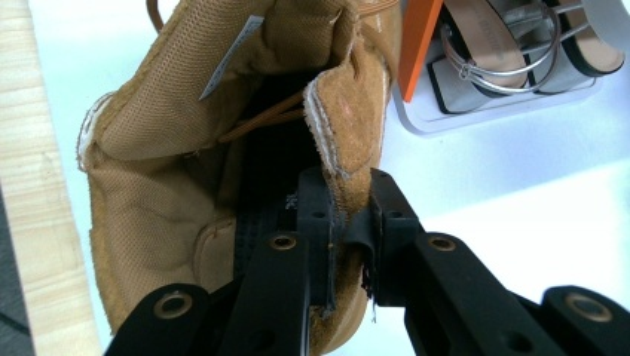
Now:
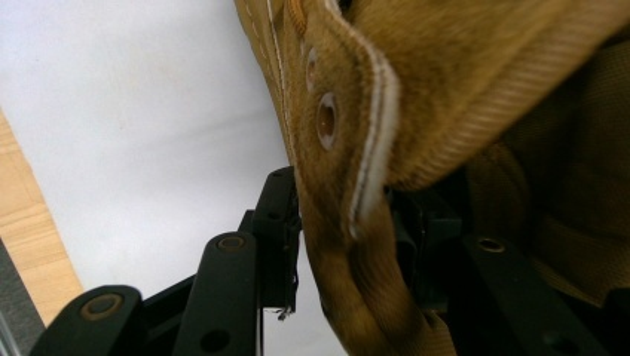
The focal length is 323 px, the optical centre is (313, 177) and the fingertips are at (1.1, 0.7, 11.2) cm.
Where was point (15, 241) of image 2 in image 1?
[39, 305]
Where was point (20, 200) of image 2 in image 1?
[52, 267]
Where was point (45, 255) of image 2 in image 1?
[63, 319]
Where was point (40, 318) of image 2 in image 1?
out of view
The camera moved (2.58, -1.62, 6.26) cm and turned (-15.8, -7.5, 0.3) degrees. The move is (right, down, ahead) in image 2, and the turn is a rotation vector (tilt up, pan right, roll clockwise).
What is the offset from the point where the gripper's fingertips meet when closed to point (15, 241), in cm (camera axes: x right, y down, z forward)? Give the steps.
In image 1: (39, 305)
Lens distortion: small
Corrected for the turn = (39, 305) rotated by (15.8, 7.5, -0.3) degrees = (119, 204)
Disparity in x = 119 - 15 = 104 px
Pixels from centre = 119 - 313 = -194 px
Depth = (focal length * move right - pixels from centre * move ahead) / disparity = (323 * 2.58 - (-194) * 6.26) / 104 = (833.34 - (-1214.44)) / 104 = 2047.78 / 104 = 19.7 cm
Right of the camera ≈ -18.4 cm
Down from the camera ≈ 3.9 cm
From the fingertips = (right, down, depth) - fingertips = (-18.4, 3.9, 19.7) - (1.1, 0.7, 11.2) = (-19.5, 3.2, 8.5) cm
Between the fingers? no
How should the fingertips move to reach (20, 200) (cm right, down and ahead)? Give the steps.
In image 1: (52, 267)
Lens distortion: small
Corrected for the turn = (52, 267) rotated by (15.8, 7.5, -0.3) degrees = (123, 173)
Disparity in x = 123 - 20 = 103 px
Pixels from centre = 123 - 313 = -190 px
Depth = (focal length * move right - pixels from centre * move ahead) / disparity = (323 * 2.58 - (-190) * 6.26) / 103 = (833.34 - (-1189.4)) / 103 = 2022.74 / 103 = 19.6 cm
Right of the camera ≈ -18.0 cm
Down from the camera ≈ 1.5 cm
From the fingertips = (right, down, depth) - fingertips = (-18.0, 1.5, 19.6) - (1.1, 0.7, 11.2) = (-19.1, 0.8, 8.4) cm
Between the fingers? no
